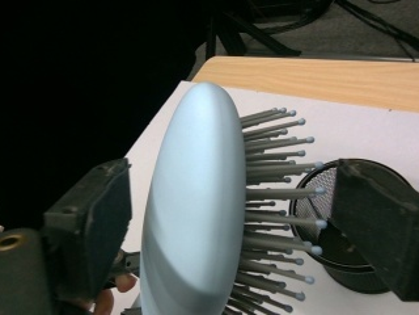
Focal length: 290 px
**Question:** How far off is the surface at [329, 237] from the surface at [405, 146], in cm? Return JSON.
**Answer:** {"answer_cm": 13.4}

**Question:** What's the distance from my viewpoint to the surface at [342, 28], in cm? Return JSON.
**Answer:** {"answer_cm": 140.5}

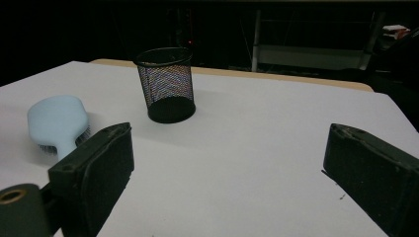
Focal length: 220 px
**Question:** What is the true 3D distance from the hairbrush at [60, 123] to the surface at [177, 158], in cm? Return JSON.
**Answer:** {"answer_cm": 16.4}

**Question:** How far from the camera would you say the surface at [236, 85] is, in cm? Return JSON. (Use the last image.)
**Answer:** {"answer_cm": 45.8}

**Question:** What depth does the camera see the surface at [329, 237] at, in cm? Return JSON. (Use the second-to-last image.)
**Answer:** {"answer_cm": 29.4}

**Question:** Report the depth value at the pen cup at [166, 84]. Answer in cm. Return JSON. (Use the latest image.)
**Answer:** {"answer_cm": 31.0}

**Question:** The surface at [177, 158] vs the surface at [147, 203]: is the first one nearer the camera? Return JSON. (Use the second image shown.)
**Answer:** {"answer": false}

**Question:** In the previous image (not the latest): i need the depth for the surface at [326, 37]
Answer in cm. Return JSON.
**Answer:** {"answer_cm": 142.7}

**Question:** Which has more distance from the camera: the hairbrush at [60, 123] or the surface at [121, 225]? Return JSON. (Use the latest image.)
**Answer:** {"answer": "hairbrush at [60, 123]"}

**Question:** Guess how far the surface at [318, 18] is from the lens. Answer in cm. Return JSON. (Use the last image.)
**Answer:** {"answer_cm": 155.5}

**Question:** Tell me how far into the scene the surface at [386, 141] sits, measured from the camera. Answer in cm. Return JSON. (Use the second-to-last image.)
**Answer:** {"answer_cm": 32.9}

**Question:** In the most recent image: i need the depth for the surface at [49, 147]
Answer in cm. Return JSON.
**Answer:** {"answer_cm": 30.2}

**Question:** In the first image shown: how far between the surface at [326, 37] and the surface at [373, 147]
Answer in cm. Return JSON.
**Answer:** {"answer_cm": 130.5}

